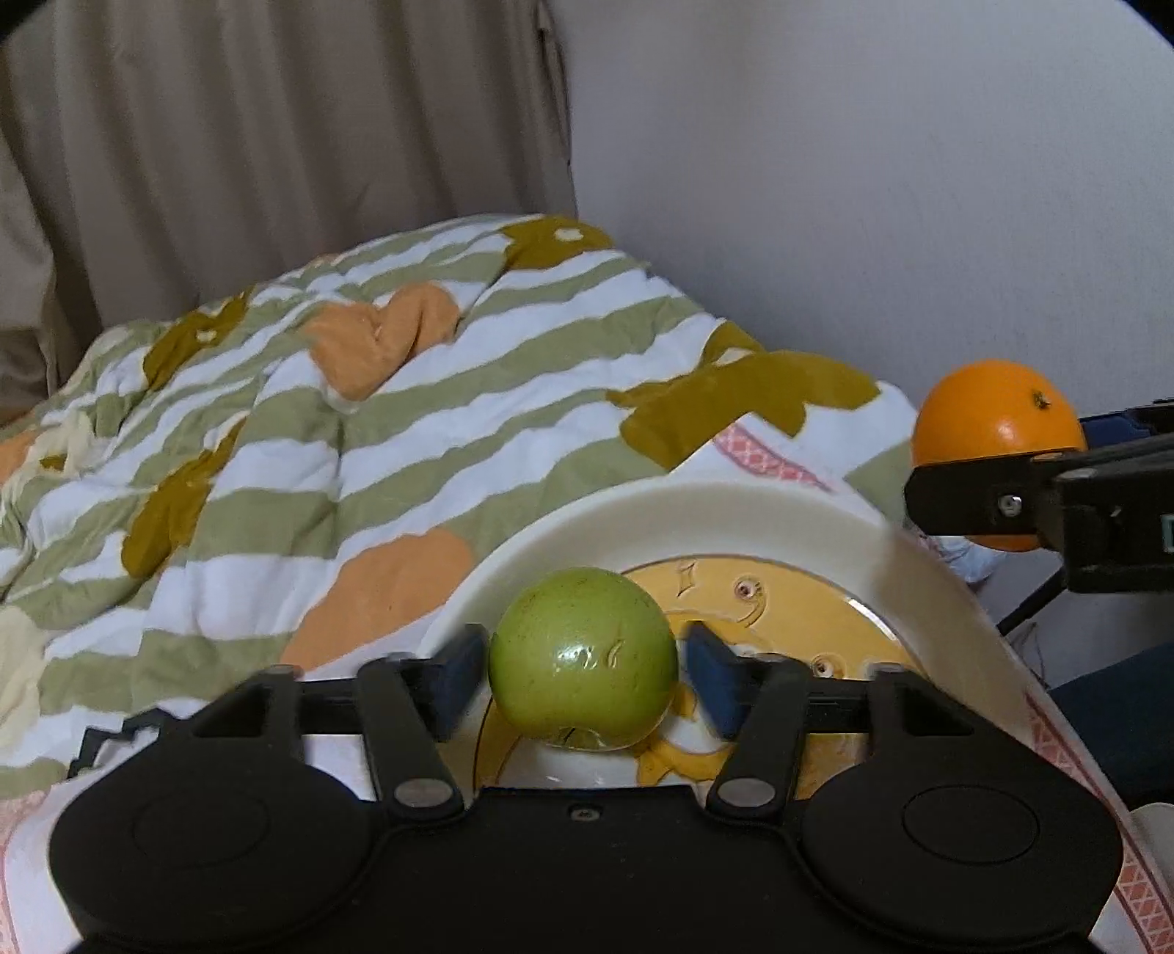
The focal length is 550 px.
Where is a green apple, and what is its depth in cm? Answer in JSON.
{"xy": [585, 650], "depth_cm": 12.9}
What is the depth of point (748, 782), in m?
0.06
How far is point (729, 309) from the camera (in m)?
0.85
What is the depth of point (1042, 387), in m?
0.11
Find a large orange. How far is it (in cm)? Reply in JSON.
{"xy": [988, 409], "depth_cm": 11.2}
